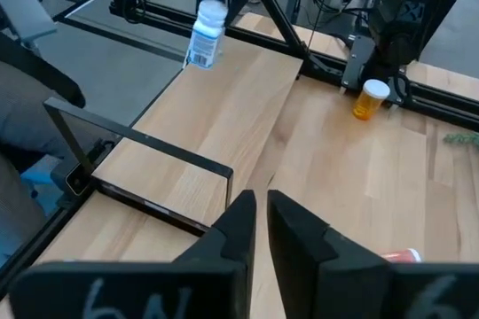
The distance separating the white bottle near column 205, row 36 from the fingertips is 34 cm.
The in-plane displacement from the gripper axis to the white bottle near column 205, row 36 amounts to 5 cm left and 7 cm up.
